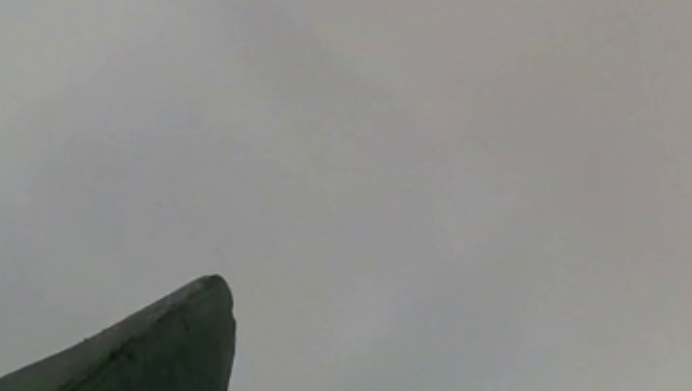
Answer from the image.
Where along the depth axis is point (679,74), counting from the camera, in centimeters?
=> Its depth is about 25.9 cm.
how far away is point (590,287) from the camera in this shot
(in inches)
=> 10.0 in from the camera.
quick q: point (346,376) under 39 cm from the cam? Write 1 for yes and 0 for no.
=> 1
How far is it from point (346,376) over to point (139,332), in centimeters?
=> Roughly 16.0 cm.
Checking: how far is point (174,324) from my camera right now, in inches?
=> I'd estimate 5.0 in.
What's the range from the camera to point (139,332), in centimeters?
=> About 11.9 cm from the camera.
